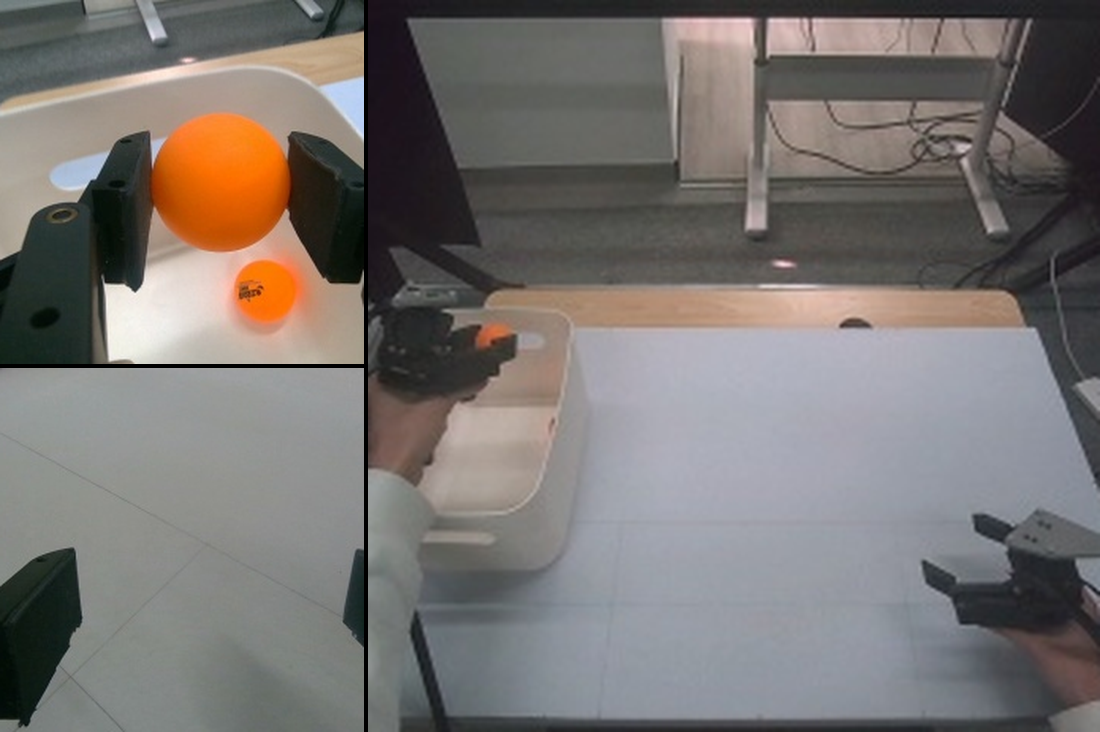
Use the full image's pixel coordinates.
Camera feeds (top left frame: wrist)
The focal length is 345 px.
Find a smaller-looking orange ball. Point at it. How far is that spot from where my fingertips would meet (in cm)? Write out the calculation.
Where the fingertips would meet: pixel (212, 175), depth ≈ 10.8 cm
Smaller-looking orange ball: pixel (266, 290), depth ≈ 22.4 cm
Ahead = object depth - fingertip depth = 22.4 - 10.8 = 11.6 cm
Right of the fingertips ≈ 4.0 cm
Down from the fingertips ≈ 7.0 cm
Distance = sqrt(ahead^2 + right^2 + down^2) = sqrt(11.6^2 + 4.0^2 + 7.0^2) = 14.1 cm
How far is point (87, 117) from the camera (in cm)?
15.5
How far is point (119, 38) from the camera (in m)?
1.526
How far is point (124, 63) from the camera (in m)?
1.435
